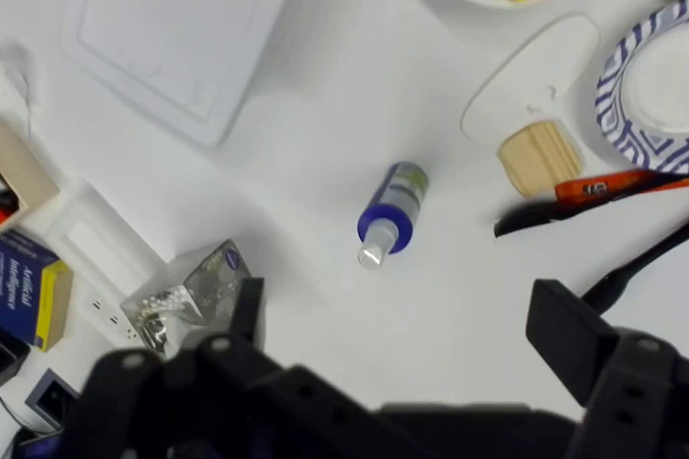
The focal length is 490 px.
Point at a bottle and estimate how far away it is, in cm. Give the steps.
Pixel: (394, 205)
Opposite edges: (369, 203), (413, 229)
Span in the image = sqrt((413 - 369)^2 + (229 - 203)^2) = 51 px
True span ≈ 4.7 cm
Depth = focal length * true span / span in the image = 490 * 4.7 / 51 = 45.2 cm
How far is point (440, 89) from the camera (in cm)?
51.4
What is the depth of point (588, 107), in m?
0.48
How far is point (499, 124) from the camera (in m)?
0.51
